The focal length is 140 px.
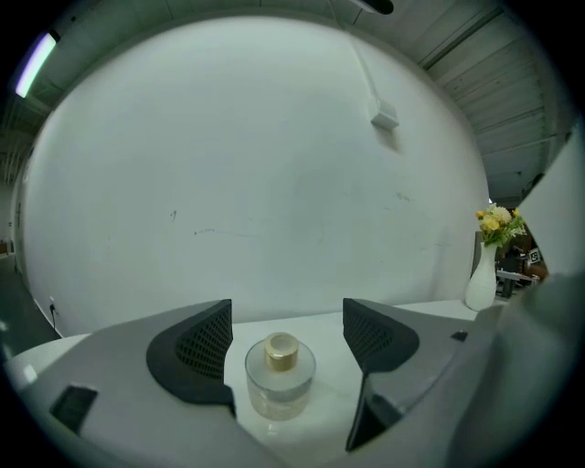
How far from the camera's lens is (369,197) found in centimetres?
31.0

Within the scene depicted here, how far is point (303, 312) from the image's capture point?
0.287 m

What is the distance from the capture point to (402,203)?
1.094ft

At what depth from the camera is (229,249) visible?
0.846 feet

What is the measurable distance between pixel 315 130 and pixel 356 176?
0.150 metres

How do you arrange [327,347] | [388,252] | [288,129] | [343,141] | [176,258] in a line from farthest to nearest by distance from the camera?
[388,252] > [343,141] > [288,129] > [176,258] > [327,347]

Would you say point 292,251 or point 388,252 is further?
point 388,252

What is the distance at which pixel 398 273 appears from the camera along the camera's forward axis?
0.336m

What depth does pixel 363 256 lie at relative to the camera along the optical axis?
0.311 metres

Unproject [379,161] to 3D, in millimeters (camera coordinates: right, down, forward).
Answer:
(240, -199, 316)

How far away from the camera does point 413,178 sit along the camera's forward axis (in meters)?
0.345

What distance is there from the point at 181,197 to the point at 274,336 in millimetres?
301

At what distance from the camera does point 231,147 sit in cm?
25.1

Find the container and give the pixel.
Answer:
(279, 377)

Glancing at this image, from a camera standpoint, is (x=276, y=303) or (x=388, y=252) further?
(x=388, y=252)

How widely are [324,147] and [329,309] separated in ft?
1.254

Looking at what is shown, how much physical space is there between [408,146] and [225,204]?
0.588m

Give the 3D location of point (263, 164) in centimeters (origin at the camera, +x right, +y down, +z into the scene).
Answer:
(-5.9, -14.2, 26.4)
